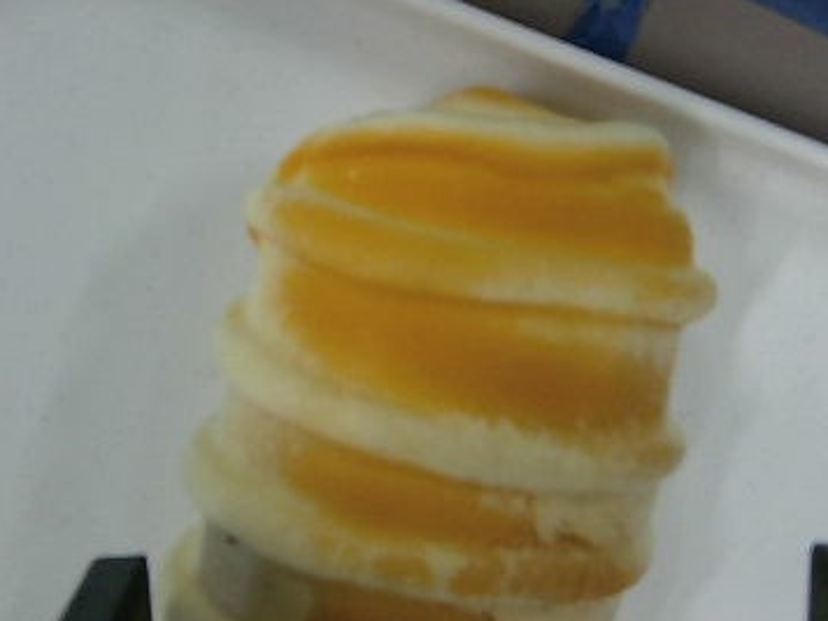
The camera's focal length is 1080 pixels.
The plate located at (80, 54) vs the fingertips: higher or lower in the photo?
higher
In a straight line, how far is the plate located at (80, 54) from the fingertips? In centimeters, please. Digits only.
10.0
